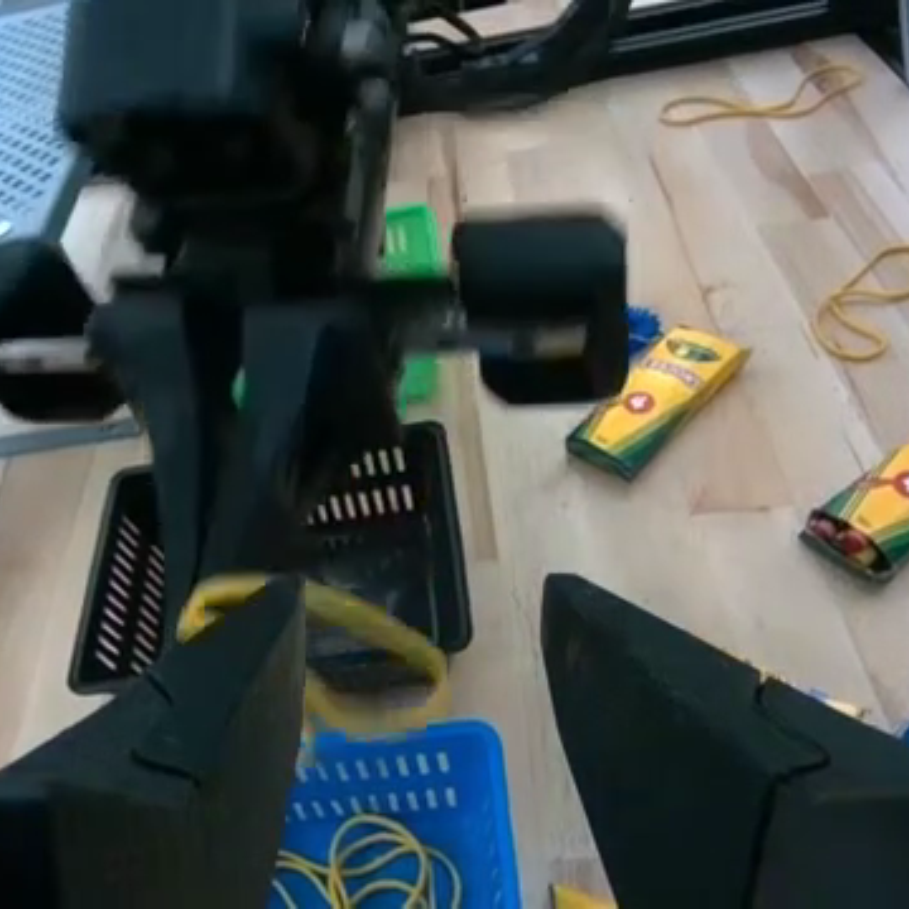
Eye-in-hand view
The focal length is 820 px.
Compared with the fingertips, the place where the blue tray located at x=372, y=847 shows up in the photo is lower.
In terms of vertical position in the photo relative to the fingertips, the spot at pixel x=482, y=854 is further down.
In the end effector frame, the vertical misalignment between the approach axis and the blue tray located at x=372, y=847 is 176 millimeters down.
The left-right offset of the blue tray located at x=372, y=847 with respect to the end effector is 4 millimeters left.
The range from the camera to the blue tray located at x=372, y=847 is 294 millimeters.
